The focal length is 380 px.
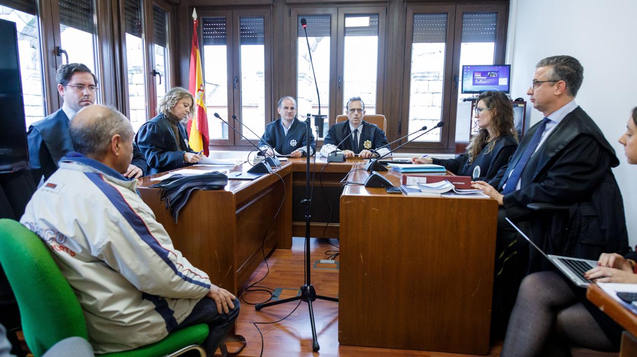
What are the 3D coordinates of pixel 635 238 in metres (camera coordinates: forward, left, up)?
(2.31, -1.91, -0.36)

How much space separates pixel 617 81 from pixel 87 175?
2939 mm

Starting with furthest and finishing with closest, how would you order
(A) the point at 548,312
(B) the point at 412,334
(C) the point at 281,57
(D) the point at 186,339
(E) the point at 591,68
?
(C) the point at 281,57, (E) the point at 591,68, (B) the point at 412,334, (A) the point at 548,312, (D) the point at 186,339

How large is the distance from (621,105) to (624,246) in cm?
138

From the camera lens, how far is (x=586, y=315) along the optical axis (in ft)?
4.11

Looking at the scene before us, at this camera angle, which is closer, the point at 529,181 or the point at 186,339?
the point at 186,339

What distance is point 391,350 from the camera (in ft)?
5.56

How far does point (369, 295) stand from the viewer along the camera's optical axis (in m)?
1.67

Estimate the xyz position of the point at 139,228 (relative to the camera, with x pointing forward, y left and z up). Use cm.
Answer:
(101, 47, -13)

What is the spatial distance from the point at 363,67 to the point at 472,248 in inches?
140

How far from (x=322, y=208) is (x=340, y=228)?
1.61 m

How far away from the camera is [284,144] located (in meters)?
3.80

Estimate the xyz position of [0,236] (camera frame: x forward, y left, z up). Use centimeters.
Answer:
(84, 70, -13)

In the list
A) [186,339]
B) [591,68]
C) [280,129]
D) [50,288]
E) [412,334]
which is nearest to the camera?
[50,288]

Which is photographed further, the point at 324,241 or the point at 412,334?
the point at 324,241

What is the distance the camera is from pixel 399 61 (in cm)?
462

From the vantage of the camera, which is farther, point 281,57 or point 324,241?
point 281,57

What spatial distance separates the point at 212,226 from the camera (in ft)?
5.67

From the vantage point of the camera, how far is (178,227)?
5.72 ft

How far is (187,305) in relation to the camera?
3.75 feet

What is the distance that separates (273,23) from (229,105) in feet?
3.79

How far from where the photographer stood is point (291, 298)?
6.70ft

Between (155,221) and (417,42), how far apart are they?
14.0 feet
